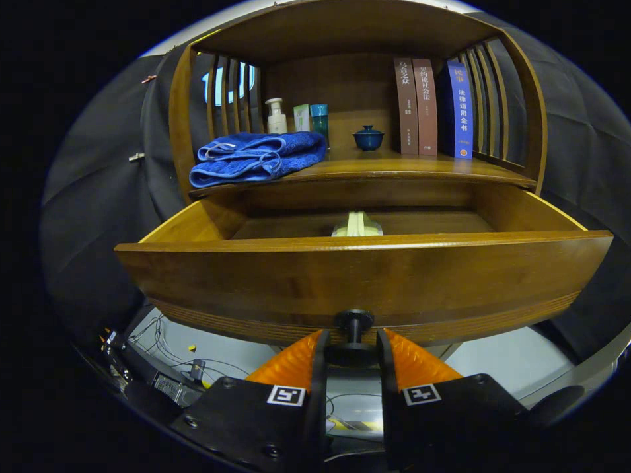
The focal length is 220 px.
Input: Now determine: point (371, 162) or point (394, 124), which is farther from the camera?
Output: It would be point (394, 124).
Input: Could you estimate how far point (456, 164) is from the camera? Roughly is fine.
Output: Estimated at 259 mm.
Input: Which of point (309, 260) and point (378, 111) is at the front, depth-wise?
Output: I'd say point (309, 260).
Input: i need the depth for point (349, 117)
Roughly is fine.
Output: It's 483 mm away.
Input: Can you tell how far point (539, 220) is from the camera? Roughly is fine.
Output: I'd estimate 160 mm.
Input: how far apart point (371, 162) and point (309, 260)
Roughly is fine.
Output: About 242 mm.
